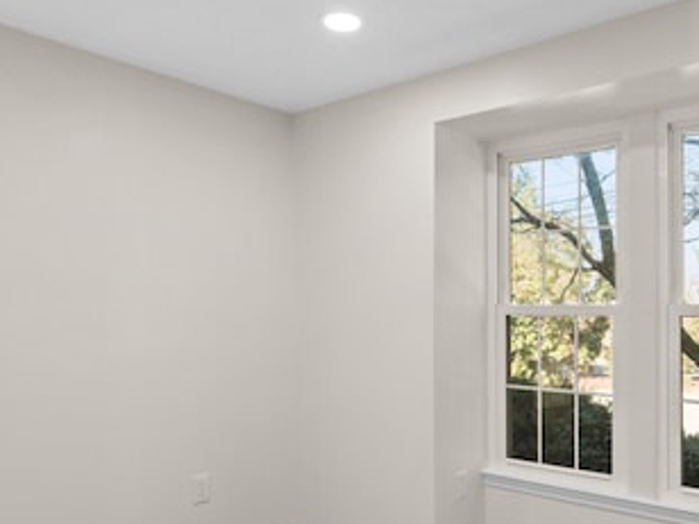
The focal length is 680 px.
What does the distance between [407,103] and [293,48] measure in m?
0.62

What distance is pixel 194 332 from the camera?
11.1 feet

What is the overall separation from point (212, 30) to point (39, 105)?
2.48ft

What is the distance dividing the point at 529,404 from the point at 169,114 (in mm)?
2212

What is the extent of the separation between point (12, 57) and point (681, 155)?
2.72 m

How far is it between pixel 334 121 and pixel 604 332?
1.75 meters

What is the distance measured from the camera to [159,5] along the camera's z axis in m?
2.60

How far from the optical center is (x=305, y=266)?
379cm

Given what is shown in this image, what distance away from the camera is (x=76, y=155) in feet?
9.90

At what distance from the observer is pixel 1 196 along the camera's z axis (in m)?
2.80

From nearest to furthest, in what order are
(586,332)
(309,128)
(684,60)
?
(684,60) → (586,332) → (309,128)

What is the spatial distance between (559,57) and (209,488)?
2.55m

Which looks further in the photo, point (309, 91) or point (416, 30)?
point (309, 91)

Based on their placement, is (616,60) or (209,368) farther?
(209,368)

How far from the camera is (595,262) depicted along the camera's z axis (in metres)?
3.05

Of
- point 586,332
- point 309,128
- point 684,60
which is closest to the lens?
point 684,60

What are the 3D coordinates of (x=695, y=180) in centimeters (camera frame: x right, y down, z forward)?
(147, -35, 275)

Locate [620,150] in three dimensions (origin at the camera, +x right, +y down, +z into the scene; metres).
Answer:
(1.23, -0.50, 2.96)

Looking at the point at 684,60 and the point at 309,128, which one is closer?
the point at 684,60

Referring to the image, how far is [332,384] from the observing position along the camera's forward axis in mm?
3591

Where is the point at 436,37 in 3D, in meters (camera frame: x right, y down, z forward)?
(0.37, -0.90, 2.78)

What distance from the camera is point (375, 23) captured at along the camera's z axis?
267 cm

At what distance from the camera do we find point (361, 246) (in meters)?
3.46
